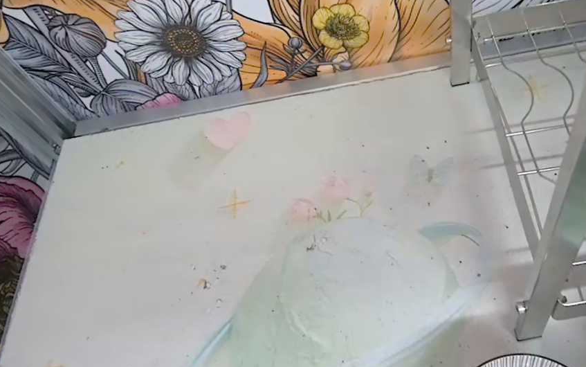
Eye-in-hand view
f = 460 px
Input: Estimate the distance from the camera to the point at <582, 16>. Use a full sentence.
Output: Measured from the camera, the point at <582, 16> is 0.430m away.
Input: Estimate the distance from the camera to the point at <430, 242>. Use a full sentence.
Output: Measured from the camera, the point at <430, 242> is 0.401m away.
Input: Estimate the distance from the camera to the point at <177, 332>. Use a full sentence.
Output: Measured from the camera, the point at <177, 332> is 0.434m away.
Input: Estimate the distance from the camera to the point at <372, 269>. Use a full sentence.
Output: Measured from the camera, the point at <372, 269> is 0.405m away.
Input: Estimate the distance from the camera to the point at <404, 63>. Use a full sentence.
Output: Measured from the camera, the point at <404, 63> is 0.537m away.
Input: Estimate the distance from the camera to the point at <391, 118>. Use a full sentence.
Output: Measured from the camera, the point at <391, 118> is 0.489m away.
